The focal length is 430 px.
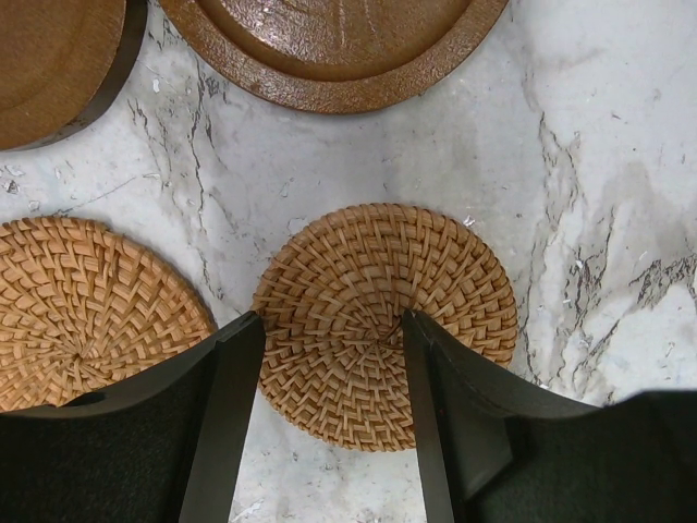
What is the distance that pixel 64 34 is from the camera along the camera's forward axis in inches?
4.81

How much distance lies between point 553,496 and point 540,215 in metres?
0.12

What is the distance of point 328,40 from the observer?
12.4cm

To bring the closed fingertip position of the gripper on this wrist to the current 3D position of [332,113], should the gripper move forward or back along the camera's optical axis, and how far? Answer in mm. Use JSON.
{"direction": "back", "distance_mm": 21}

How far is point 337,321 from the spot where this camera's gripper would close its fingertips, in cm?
0.3

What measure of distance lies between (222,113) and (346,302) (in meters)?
0.07

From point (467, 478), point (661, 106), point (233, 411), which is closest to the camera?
point (467, 478)

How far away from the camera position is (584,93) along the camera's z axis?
5.32 inches

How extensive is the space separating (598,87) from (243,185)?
0.392ft

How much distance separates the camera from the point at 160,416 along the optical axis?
0.229 ft

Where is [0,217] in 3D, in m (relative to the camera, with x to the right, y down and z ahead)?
(-0.123, -0.017, 0.148)

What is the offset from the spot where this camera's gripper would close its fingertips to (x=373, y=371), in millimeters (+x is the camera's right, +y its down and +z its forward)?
(15, 20, 8)

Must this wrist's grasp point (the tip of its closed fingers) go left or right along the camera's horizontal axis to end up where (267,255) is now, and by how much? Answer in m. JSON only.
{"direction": "left", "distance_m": 0.023}

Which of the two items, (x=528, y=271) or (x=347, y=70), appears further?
(x=528, y=271)

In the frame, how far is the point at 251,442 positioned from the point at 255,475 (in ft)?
0.06

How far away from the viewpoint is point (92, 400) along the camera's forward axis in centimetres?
7.4

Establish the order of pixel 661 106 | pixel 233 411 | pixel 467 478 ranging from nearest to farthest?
pixel 467 478 → pixel 233 411 → pixel 661 106

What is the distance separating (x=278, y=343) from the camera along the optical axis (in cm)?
15.3

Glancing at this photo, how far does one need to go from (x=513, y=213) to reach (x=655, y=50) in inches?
2.52

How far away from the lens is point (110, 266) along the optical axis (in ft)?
0.48

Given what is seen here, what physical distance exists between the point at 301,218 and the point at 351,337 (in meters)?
0.05

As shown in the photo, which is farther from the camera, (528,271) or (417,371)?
(528,271)

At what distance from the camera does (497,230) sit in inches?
5.85

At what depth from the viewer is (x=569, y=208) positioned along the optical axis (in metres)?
0.15

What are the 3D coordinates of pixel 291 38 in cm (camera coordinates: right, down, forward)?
(-1.8, -6.7, 12.4)

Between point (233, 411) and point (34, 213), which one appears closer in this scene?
point (233, 411)

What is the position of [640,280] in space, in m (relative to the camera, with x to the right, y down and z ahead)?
(0.105, 0.005, 0.154)
